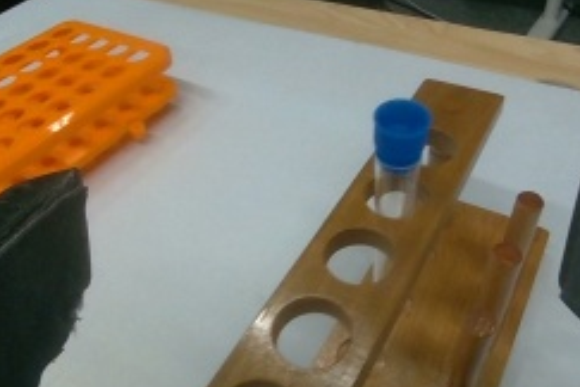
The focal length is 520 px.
Operator: Which direction, right or left, would a robot push the orange rack at <25, 120> to get it to the test tube at <399, 113>?
Robot: right
Operator: If the test tube at <399, 113> were pushed to the orange rack at <25, 120>, would it move closer to the viewer or farther from the viewer?
Robot: farther
Operator: Is the test tube at <399, 113> too wide to fit in the gripper, which opens to 0.03 m? Reply YES or NO.
Robot: NO
